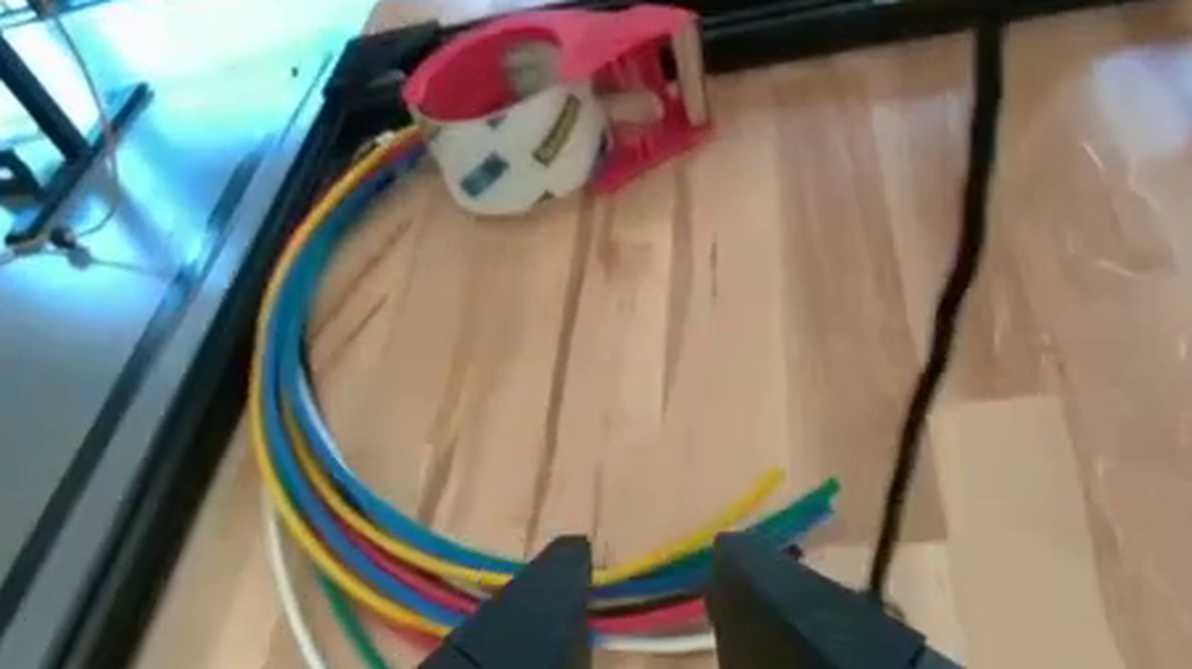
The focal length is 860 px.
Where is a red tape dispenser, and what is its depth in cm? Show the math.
Position in the image: (558, 99)
Endpoints: (426, 132), (702, 72)
Size in pixels = √((702 − 426)² + (132 − 72)²) = 282 px
Actual size ≈ 12.6 cm
Depth = focal length × actual size ÷ size in pixels = 860 × 12.6 ÷ 282 = 38.4 cm
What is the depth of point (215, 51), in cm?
286.4
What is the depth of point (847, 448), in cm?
28.0
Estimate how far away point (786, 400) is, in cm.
29.8
